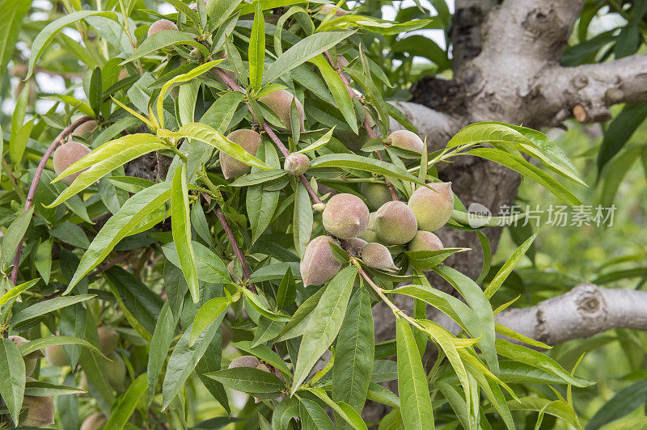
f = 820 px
What's the minimum gripper opening that fits around the unripe peach near [319, 262]? Give it in mm. Tell me briefly. Looks like 29mm.
The unripe peach near [319, 262] or the small twig near [37, 179]: which one is farther away from the camera? Answer in a sentence. I'd go with the small twig.
